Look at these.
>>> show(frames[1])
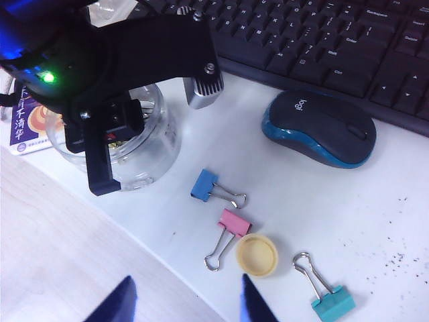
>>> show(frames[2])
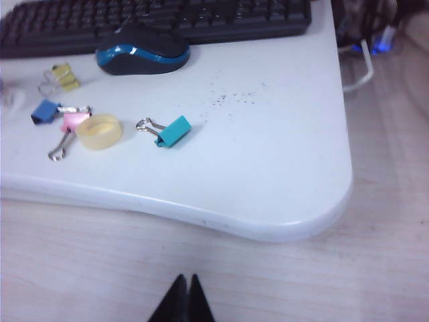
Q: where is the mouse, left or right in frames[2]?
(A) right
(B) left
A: (B) left
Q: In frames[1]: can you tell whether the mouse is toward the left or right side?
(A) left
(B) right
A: (B) right
